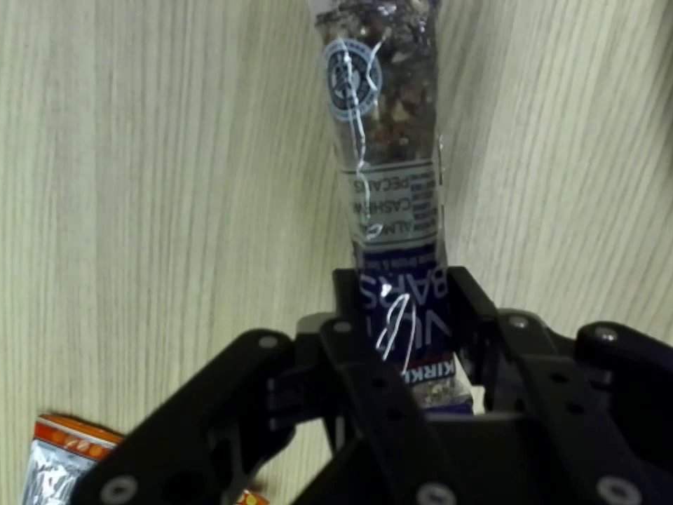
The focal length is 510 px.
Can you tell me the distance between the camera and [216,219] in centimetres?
22.2

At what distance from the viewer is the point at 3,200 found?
22.0 centimetres

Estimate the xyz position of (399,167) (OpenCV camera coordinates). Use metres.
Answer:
(0.017, -0.024, 0.144)

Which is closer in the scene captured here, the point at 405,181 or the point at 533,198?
the point at 405,181

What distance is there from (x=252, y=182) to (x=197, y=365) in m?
0.094

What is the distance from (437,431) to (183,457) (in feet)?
0.146

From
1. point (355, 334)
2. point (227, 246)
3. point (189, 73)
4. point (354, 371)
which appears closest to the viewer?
point (354, 371)

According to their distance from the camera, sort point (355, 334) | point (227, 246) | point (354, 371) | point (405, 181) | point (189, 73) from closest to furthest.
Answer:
point (354, 371)
point (355, 334)
point (405, 181)
point (189, 73)
point (227, 246)

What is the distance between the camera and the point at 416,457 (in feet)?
0.251

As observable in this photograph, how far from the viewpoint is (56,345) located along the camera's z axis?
0.795 feet

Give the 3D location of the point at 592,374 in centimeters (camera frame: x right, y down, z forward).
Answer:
(5.7, 2.7, 11.9)

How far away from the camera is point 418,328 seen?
0.153 metres

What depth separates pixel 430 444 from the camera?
0.079 meters

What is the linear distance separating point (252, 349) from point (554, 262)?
0.523 feet

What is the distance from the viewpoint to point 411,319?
15.3 cm

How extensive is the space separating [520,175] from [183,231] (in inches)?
5.70

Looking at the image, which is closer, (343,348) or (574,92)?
(343,348)

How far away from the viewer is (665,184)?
215 millimetres

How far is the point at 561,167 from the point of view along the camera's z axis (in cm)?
21.3

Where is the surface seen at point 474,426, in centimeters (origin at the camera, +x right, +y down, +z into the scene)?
(2.5, 3.2, 9.6)

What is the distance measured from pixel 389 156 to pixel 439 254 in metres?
0.033

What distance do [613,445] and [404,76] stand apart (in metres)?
0.099
